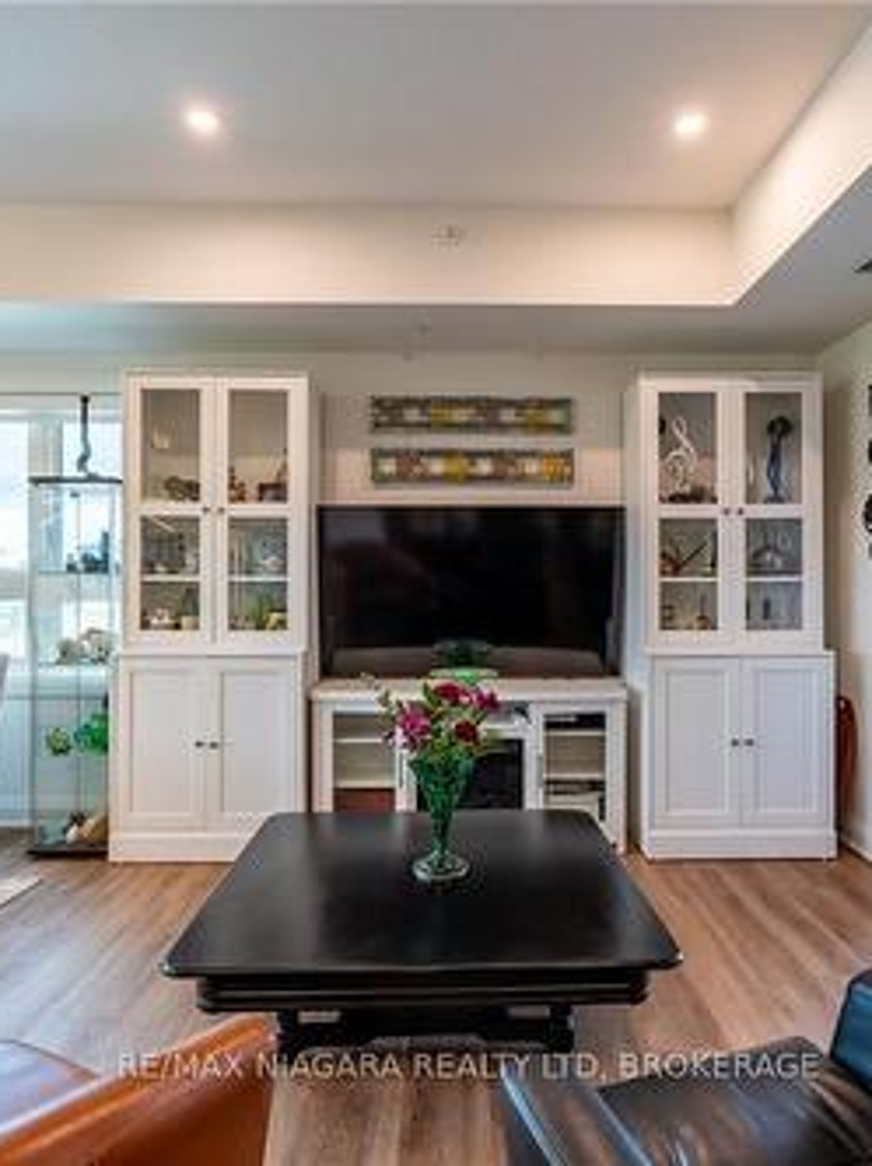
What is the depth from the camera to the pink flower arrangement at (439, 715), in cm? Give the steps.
Edge pixels: (380, 703), (498, 703)
Real size across the line of sight ≈ 31.3 cm
Size in the image = 498 − 380 = 118 px
Focal length ≈ 830 px
Depth = focal length × real size / size in the image = 830 × 31.3 / 118 = 220.2 cm
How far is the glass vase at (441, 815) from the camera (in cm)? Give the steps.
Edge pixels: (442, 760), (441, 884)
Real size across the line of sight ≈ 33.4 cm
Size in the image = √((442 − 441)² + (884 − 760)²) = 124 px
Depth = focal length × real size / size in the image = 830 × 33.4 / 124 = 223.6 cm
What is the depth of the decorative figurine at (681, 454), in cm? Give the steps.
Edge pixels: (676, 416), (683, 502)
Real size across the line of sight ≈ 40.8 cm
Size in the image = √((683 − 676)² + (502 − 416)²) = 86 px
Depth = focal length × real size / size in the image = 830 × 40.8 / 86 = 393.8 cm
